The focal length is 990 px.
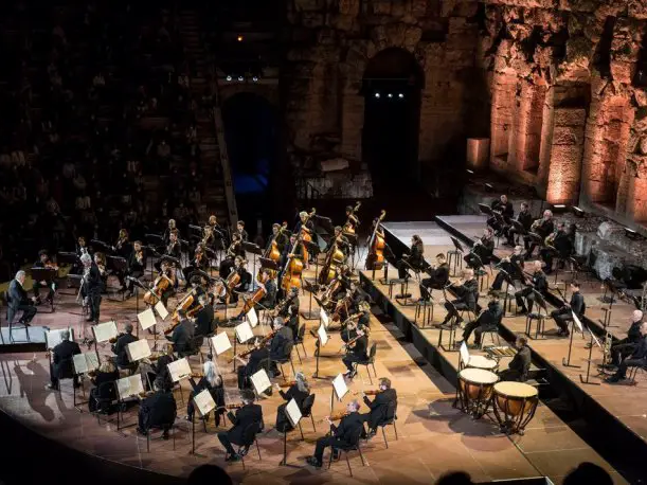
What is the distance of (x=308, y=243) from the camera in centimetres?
2037

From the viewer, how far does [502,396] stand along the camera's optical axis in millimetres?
14941

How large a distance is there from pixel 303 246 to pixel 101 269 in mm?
4166

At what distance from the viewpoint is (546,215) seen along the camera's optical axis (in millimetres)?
21830

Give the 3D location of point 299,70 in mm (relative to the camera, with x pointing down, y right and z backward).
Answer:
(-5184, -734, -29697)

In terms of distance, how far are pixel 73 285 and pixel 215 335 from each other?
16.7 feet

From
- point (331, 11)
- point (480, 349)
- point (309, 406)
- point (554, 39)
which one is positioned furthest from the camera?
point (331, 11)

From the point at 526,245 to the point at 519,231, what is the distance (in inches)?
70.0

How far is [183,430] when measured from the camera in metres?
15.4

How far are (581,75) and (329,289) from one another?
31.8 feet

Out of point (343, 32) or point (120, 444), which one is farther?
point (343, 32)

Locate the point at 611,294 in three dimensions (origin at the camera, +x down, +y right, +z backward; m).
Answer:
(1.07, 5.86, -20.12)

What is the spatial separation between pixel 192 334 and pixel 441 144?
16057mm

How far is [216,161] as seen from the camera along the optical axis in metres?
27.4

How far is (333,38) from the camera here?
2950 cm

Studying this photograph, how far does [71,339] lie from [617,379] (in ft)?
31.3

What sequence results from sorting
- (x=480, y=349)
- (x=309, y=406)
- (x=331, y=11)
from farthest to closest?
(x=331, y=11)
(x=480, y=349)
(x=309, y=406)

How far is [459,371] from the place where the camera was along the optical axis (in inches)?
637

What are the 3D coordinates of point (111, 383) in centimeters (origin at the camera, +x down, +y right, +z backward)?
(226, -338, -1570)

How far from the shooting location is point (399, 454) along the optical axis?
1479 cm

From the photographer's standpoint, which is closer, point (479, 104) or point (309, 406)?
point (309, 406)

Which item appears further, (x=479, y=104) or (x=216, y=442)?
(x=479, y=104)

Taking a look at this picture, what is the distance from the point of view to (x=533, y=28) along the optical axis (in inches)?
1025
